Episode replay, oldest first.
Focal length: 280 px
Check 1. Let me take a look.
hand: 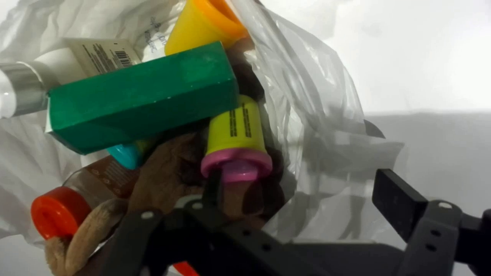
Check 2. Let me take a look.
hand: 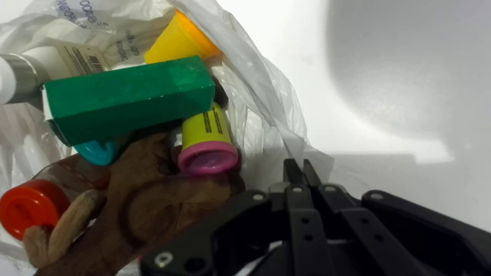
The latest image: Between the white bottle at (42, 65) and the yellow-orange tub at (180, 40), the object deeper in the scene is the yellow-orange tub.
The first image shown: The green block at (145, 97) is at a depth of 6.6 in.
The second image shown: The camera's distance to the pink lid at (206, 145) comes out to 8.8 in.
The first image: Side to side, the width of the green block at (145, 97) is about 1.8 in.
